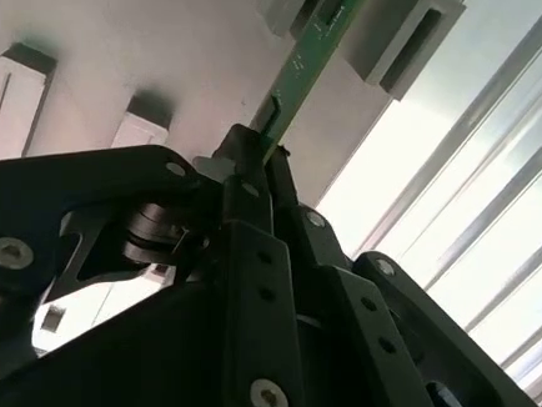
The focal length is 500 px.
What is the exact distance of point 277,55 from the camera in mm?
181

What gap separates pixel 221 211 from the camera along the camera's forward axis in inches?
4.49

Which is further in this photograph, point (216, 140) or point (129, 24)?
point (216, 140)

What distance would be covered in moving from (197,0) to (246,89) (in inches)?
1.45

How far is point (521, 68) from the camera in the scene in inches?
7.93

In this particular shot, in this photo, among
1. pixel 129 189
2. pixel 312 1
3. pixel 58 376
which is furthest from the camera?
pixel 312 1

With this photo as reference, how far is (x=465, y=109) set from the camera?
8.21 inches

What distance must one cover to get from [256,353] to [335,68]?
0.138m

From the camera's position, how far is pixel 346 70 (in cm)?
18.8

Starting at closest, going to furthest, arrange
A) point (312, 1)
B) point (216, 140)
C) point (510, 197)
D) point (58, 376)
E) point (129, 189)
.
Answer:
point (58, 376)
point (129, 189)
point (312, 1)
point (216, 140)
point (510, 197)

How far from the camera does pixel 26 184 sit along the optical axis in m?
0.085

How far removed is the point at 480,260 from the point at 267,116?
14.8cm

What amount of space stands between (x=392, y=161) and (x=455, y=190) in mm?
34

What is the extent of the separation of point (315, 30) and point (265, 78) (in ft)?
0.114

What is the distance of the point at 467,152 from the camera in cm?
22.0

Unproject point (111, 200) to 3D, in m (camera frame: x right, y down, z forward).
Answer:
(-0.032, -0.001, 0.097)

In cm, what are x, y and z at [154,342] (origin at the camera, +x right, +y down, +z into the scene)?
(-1.8, 2.1, 7.4)

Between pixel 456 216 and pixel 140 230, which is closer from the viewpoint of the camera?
pixel 140 230

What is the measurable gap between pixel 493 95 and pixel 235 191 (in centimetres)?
13.7

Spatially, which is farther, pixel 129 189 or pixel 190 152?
pixel 190 152

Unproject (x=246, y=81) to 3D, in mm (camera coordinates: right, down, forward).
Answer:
(-9, -46, 185)

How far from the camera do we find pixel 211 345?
3.04 inches

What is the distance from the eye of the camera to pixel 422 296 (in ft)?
0.406
